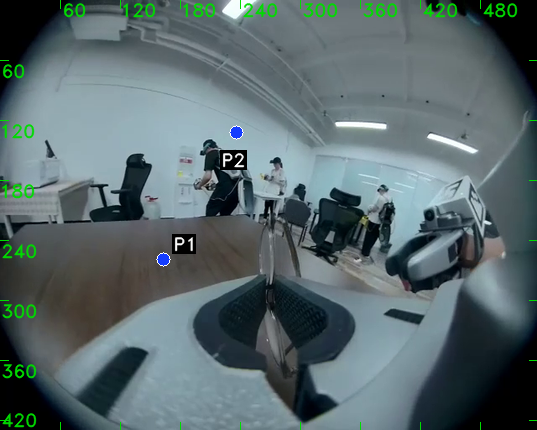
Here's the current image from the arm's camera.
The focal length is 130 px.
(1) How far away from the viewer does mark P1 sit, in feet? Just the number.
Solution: 0.9
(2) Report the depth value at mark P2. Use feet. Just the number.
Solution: 7.5
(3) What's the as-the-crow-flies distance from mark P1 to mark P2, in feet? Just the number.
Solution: 8.9
